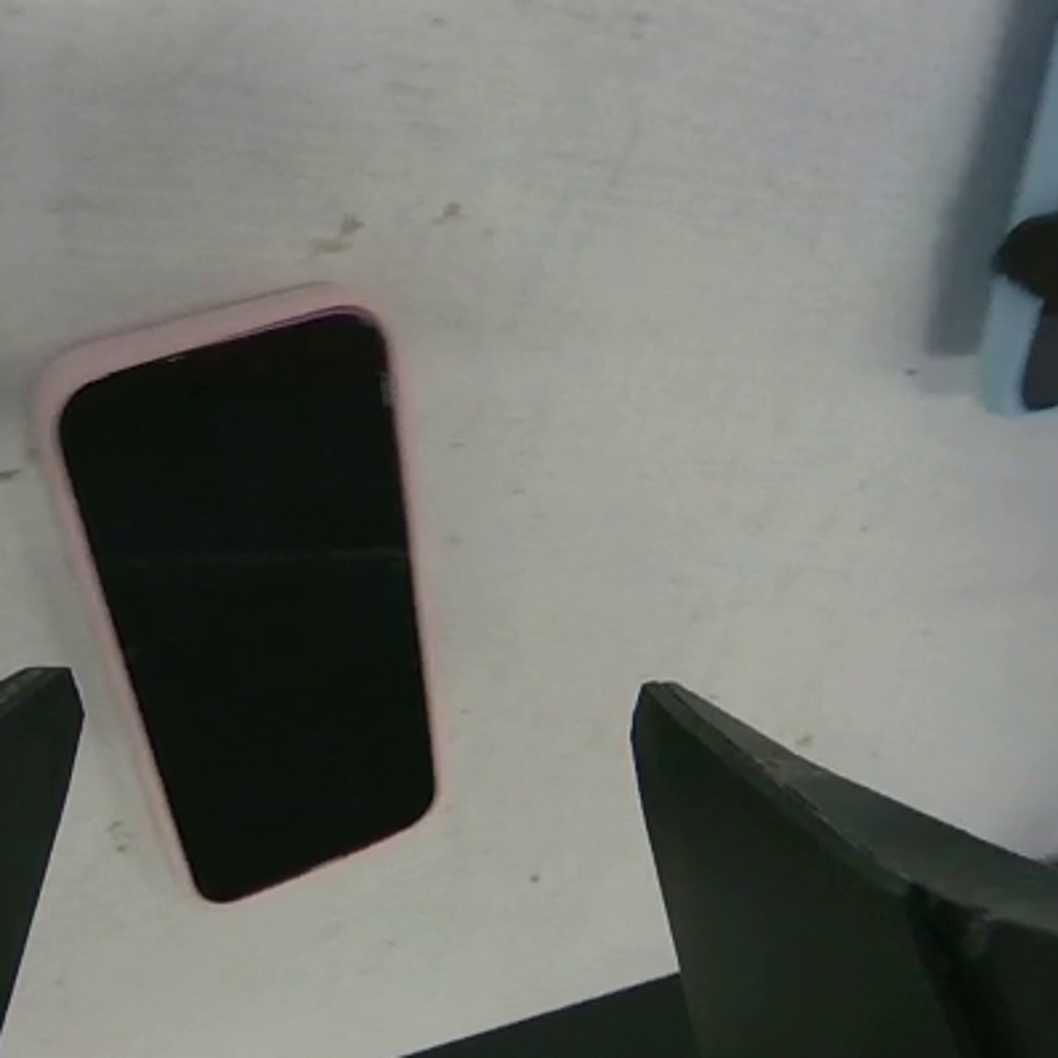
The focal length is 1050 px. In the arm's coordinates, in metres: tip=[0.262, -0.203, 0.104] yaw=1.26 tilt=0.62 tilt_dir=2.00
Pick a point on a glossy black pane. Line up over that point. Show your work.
Glossy black pane: pixel (245, 604)
Going straight down, the gripper lands at: (181, 498)
Offset right in the picture ~ 0.012 m
Offset up in the picture ~ -0.029 m
Picture right, in the arm's axes = (cos(yaw), sin(yaw)) = (cos(1.26), sin(1.26)) = (0.306, 0.952)
Picture up, in the arm's axes = (-sin(yaw), cos(yaw)) = (-0.952, 0.306)
Move = offset right * picture right + offset up * picture up = 0.012 * (0.306, 0.952) + (-0.029) * (-0.952, 0.306) = (0.031, 0.003) m
New position = tip + move = (0.262, -0.203) + (0.031, 0.003) = (0.293, -0.200) m
Distance to move = sqrt(0.031**2 + 0.003**2) = 0.031 m
Lined up before the move (within 0.02 m)? 0.031 >= 0.02, so no
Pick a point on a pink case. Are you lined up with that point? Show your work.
Pink case: pixel (51, 405)
Going straight down, the gripper lands at: (181, 498)
Offset right in the picture ~ -0.022 m
Offset up in the picture ~ 0.022 m
Picture right, in the arm's axes = (cos(yaw), sin(yaw)) = (cos(1.26), sin(1.26)) = (0.306, 0.952)
Picture up, in the arm's axes = (-sin(yaw), cos(yaw)) = (-0.952, 0.306)
Move = offset right * picture right + offset up * picture up = -0.022 * (0.306, 0.952) + 0.022 * (-0.952, 0.306) = (-0.028, -0.014) m
New position = tip + move = (0.262, -0.203) + (-0.028, -0.014) = (0.234, -0.217) m
Distance to move = sqrt((-0.028)**2 + (-0.014)**2) = 0.031 m
Lined up (within 0.02 m)? 0.031 >= 0.02, so no
